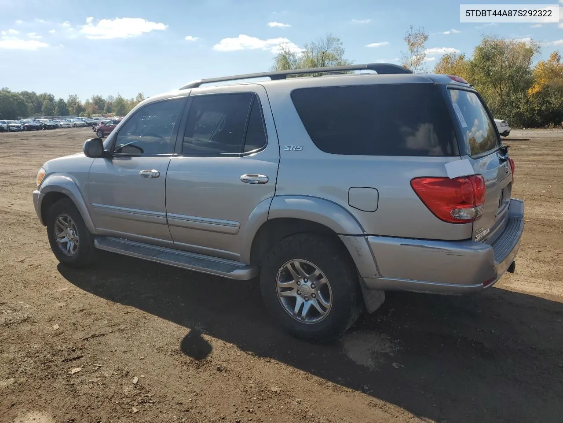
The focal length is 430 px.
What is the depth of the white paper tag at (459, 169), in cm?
269.3
